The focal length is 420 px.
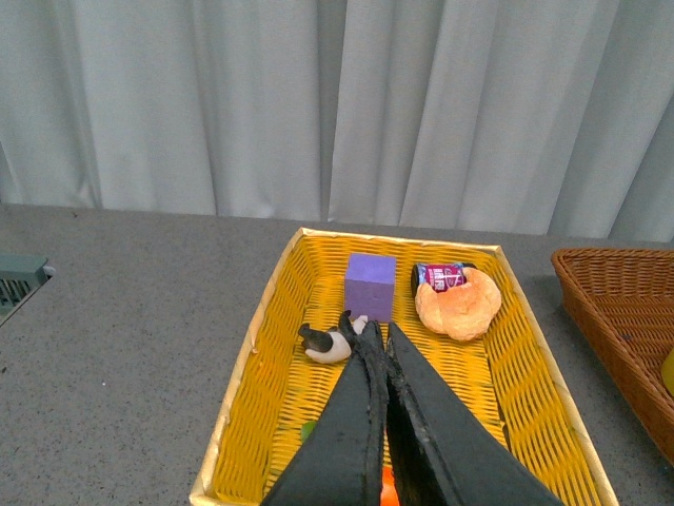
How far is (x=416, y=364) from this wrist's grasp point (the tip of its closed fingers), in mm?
21

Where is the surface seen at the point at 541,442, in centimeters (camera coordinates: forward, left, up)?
(34.8, -17.1, -15.2)

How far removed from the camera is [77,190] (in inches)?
28.35

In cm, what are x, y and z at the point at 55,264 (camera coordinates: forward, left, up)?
(58.9, 39.8, -0.6)

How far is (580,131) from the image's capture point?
65.9cm

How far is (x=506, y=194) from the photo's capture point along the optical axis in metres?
0.692

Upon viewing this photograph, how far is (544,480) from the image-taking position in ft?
1.081

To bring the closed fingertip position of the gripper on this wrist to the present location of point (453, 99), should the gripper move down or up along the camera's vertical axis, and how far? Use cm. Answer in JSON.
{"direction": "up", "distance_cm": 24.5}

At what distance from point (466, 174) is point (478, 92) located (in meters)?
0.127

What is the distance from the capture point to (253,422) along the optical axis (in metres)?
0.340

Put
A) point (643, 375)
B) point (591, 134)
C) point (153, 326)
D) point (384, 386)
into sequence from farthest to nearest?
1. point (591, 134)
2. point (153, 326)
3. point (643, 375)
4. point (384, 386)

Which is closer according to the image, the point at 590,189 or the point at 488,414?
the point at 488,414

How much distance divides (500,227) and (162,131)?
576 millimetres

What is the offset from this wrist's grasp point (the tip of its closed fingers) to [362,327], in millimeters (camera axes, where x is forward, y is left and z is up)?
(354, -18, -55)

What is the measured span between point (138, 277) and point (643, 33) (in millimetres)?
773

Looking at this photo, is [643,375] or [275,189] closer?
[643,375]

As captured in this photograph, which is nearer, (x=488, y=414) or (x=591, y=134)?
(x=488, y=414)

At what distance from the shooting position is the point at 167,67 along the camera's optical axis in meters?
0.596

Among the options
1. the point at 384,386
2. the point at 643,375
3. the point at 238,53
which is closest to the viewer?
the point at 384,386

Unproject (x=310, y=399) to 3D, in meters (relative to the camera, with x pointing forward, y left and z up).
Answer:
(0.406, 0.026, -0.135)

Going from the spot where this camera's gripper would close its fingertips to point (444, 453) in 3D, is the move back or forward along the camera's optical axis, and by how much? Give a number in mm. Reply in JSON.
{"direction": "back", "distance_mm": 40}

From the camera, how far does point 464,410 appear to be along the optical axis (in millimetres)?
71

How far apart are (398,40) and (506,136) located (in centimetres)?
21.7

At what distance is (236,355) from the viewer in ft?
1.504

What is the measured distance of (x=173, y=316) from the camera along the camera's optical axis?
0.507m

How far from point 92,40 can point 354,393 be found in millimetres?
702

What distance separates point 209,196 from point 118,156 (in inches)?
6.06
